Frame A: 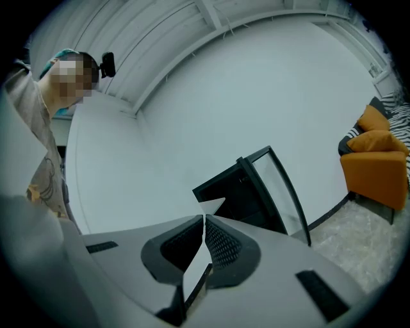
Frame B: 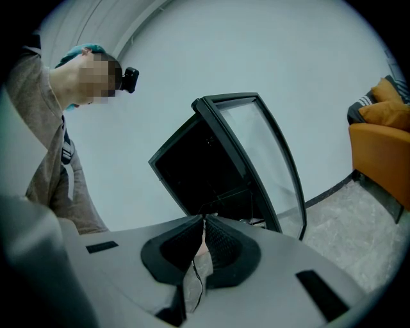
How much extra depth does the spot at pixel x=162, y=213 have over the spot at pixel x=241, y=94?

63.1 cm.

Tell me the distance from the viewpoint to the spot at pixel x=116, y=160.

82.3 cm.

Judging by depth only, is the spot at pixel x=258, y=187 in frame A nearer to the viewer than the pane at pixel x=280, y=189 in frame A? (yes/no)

Yes.

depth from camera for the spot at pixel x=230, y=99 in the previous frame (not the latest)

88.1 cm.

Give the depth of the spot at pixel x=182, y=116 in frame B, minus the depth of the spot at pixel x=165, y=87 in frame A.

-47.5 cm.

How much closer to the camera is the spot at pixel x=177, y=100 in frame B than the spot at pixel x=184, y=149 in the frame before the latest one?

39.7 cm.

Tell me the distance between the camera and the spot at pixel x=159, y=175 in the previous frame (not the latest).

118.1 cm.

